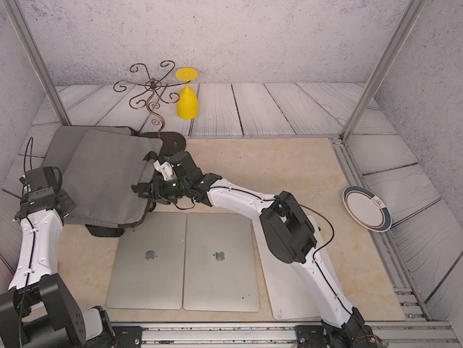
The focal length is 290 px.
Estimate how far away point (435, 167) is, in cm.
81.0
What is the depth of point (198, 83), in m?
1.083
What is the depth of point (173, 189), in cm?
83.1
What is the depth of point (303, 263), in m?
0.603
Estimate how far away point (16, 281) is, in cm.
43.3
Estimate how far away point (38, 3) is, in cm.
86.1
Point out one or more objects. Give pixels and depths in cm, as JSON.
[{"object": "white plate green red rim", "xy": [367, 209], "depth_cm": 102.2}, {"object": "yellow plastic goblet", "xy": [186, 101], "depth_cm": 101.0}]
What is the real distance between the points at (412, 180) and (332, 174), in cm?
25.5
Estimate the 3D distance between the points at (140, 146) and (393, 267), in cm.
92.6
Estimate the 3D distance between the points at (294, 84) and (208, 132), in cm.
39.4
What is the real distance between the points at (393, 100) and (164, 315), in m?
1.006
